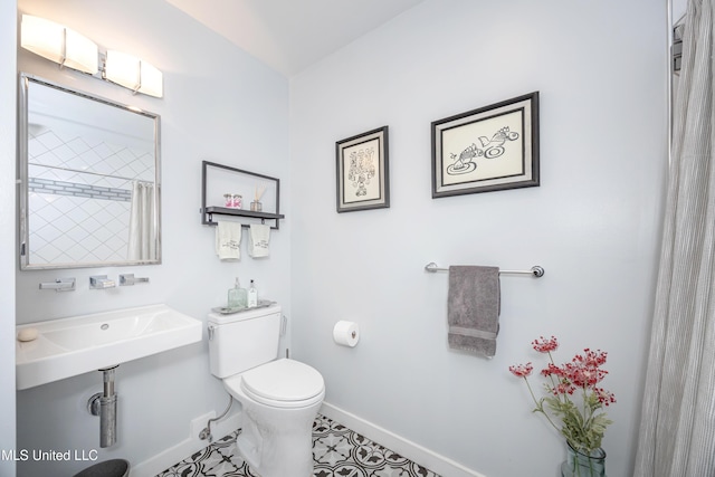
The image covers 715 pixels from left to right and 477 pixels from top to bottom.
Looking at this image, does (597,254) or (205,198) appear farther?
(205,198)

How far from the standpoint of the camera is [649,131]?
1084 millimetres

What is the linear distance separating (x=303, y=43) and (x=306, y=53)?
0.10 meters

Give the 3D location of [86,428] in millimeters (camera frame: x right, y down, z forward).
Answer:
(-1259, 883, 1340)

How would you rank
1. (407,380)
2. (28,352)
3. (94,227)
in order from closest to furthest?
(28,352) → (94,227) → (407,380)

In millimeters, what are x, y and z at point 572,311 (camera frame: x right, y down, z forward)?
(912, 308, 1223)

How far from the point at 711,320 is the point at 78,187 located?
93.8 inches

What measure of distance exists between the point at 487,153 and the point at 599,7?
67 cm

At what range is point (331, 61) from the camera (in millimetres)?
2055

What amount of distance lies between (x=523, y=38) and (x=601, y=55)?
336mm

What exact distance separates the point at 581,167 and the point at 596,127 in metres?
0.16

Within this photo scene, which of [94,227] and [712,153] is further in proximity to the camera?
[94,227]

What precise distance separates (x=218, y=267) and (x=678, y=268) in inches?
83.4

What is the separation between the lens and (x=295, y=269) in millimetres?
2258

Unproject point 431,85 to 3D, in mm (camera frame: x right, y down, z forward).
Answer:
(414, -852, 1605)

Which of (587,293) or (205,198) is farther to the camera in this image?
(205,198)

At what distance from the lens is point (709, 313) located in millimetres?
782

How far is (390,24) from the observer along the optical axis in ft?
5.78

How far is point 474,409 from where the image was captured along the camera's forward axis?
1458 mm

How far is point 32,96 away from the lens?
124 centimetres

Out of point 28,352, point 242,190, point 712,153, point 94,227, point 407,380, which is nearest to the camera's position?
point 712,153

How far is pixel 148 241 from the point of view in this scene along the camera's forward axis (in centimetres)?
155

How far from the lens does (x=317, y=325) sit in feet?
6.95
